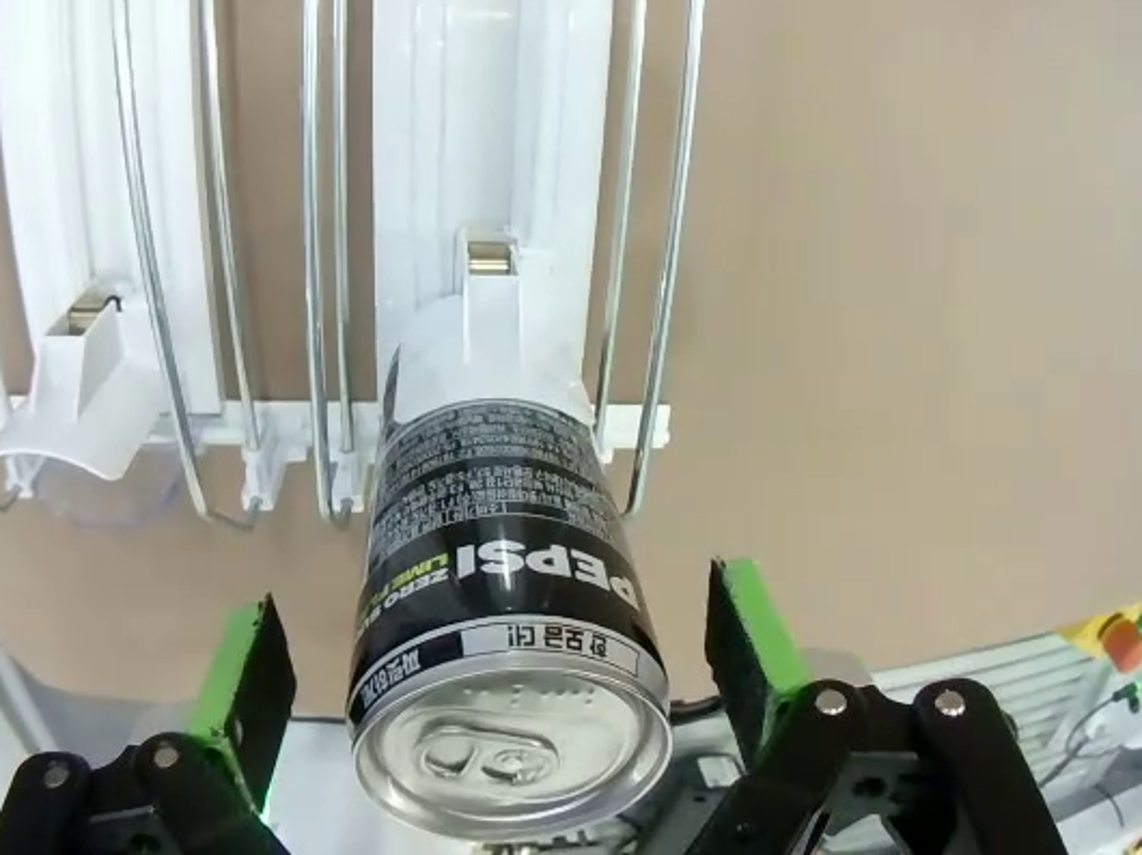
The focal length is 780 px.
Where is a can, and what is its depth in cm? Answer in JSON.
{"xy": [509, 690], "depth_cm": 10.2}
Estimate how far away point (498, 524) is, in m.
0.13
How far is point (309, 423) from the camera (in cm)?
25.4
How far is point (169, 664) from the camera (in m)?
0.31
